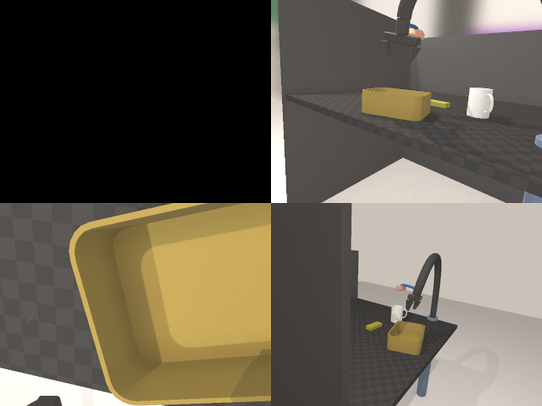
3D distance between pixel [2, 245] and the bin at [230, 294]: 287 mm.
range to the bin at [230, 294]: 272 mm.
sensor-to-pixel [2, 245] distance: 360 mm.
